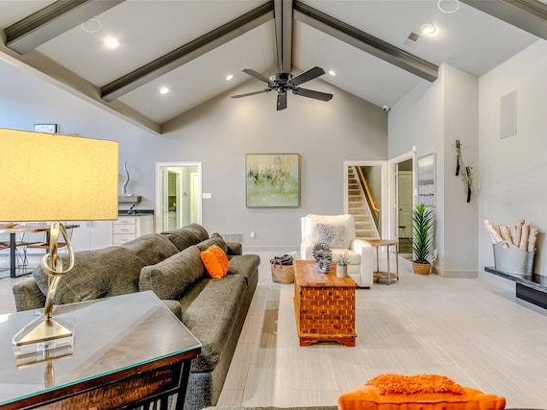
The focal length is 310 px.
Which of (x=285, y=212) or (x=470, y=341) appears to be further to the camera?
(x=285, y=212)

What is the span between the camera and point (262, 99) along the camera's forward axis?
7097mm

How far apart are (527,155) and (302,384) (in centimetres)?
382

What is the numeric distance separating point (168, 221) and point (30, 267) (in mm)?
2798

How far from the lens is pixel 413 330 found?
2810 mm

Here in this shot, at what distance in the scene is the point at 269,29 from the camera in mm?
5456

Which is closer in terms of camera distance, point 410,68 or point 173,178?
point 410,68

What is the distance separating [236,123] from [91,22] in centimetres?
377

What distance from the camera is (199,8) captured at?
413 cm

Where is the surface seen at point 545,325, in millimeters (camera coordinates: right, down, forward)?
(2596, 1146, 2901)

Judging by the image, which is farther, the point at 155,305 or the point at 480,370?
the point at 480,370

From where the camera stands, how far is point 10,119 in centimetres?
698

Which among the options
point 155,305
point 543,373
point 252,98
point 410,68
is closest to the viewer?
point 155,305

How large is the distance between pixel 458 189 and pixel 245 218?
4.30m

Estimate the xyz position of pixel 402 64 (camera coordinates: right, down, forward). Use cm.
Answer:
(204, -222, 486)

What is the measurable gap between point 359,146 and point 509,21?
3865mm

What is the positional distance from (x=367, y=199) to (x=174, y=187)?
16.9ft

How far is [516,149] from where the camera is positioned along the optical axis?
12.8 feet

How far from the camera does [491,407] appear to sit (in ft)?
1.91

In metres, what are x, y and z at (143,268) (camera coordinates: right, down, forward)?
(-0.91, 0.44, 2.19)

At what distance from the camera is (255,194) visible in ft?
23.4

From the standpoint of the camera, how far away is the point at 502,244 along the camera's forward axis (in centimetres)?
374

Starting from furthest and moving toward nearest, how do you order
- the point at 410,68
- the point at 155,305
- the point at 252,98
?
1. the point at 252,98
2. the point at 410,68
3. the point at 155,305
